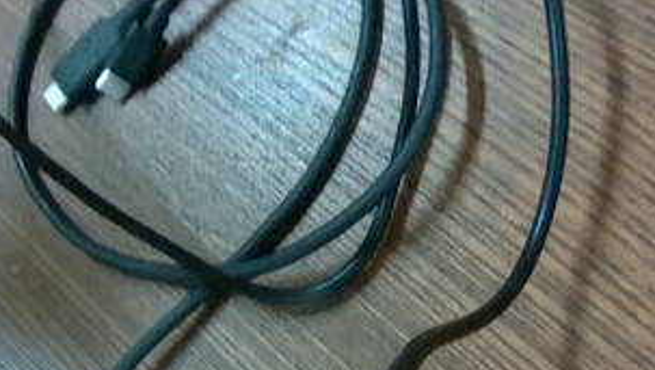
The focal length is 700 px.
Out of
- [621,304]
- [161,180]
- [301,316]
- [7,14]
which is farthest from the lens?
[7,14]

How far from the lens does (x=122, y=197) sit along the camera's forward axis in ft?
0.637

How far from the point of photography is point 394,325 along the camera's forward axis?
160 mm

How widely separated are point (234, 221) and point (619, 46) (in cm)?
10.1

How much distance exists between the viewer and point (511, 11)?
0.544 feet

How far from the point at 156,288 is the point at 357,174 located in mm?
62

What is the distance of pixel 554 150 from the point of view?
154 mm

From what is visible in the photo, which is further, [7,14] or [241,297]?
[7,14]

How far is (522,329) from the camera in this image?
0.493 ft

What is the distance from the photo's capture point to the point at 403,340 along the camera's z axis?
0.522 ft

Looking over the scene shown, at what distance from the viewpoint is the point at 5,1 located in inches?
8.82

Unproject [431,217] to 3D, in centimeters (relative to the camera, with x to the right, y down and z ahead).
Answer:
(2.4, 0.8, 16.3)

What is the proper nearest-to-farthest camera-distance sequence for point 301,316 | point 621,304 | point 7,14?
1. point 621,304
2. point 301,316
3. point 7,14

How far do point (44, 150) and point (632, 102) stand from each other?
0.158 m

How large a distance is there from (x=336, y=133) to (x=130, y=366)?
0.262 feet

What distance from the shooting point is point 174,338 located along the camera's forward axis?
180 millimetres

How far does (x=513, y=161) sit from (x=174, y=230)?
89 mm

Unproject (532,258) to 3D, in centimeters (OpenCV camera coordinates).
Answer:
(4.5, 1.6, 15.1)

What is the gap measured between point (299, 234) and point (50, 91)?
0.289ft

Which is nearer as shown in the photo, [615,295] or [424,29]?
[615,295]

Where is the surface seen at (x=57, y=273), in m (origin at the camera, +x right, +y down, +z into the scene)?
(-0.075, 0.025, 0.197)

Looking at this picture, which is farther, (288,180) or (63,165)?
(63,165)

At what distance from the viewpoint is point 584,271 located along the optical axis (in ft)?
0.486
